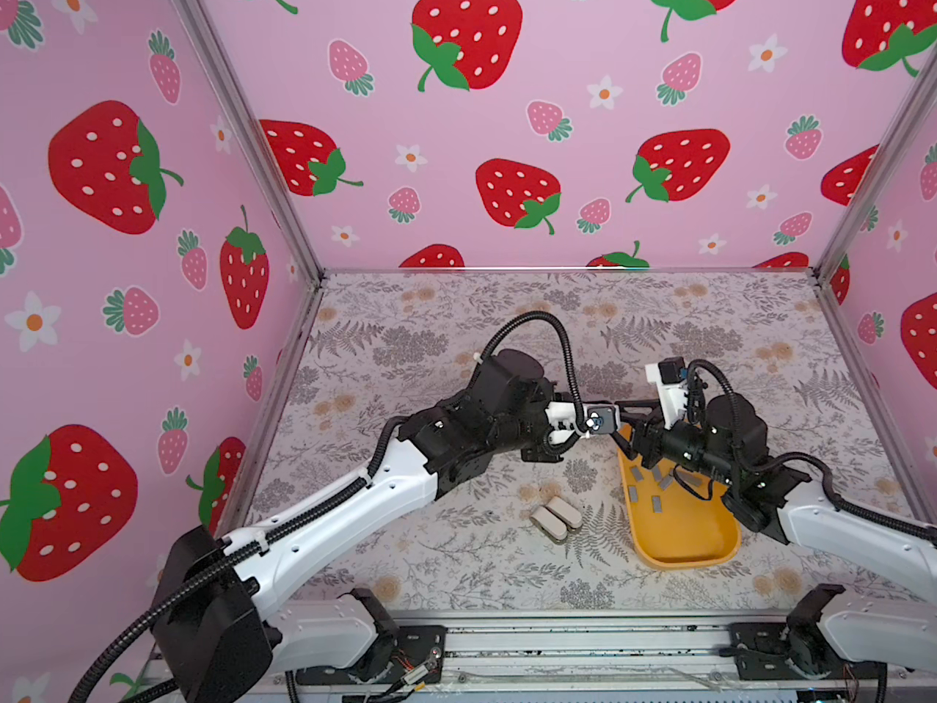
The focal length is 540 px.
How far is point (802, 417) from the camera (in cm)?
100.2
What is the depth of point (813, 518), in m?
0.572
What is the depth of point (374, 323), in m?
1.148
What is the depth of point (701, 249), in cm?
123.6
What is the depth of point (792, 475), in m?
0.638
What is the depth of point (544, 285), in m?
1.219
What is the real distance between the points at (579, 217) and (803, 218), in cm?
49.0
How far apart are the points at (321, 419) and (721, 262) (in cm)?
94.2
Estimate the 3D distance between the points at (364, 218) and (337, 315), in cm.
21.9
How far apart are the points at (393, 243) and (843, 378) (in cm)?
98.6
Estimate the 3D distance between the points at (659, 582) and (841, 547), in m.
0.341
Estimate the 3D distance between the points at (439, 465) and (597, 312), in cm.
70.1
